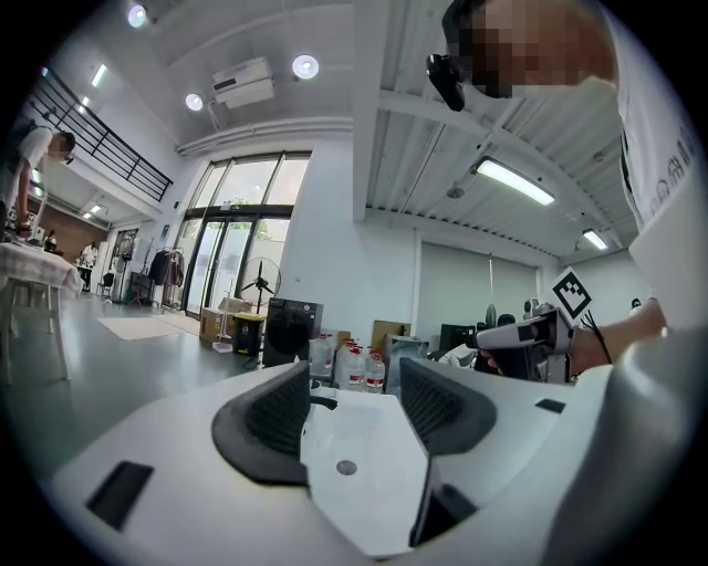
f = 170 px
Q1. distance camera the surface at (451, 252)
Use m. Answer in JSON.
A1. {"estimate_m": 2.86}

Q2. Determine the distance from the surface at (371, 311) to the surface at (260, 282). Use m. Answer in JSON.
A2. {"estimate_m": 1.74}

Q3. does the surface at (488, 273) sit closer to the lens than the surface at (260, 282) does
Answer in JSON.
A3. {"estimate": false}

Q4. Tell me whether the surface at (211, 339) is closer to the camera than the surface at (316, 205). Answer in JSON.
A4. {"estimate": true}

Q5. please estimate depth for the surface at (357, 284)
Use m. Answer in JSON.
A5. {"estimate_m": 2.61}

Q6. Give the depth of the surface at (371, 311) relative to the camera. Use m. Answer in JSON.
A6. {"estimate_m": 2.55}

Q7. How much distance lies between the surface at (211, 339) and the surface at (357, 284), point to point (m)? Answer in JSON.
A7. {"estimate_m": 2.35}

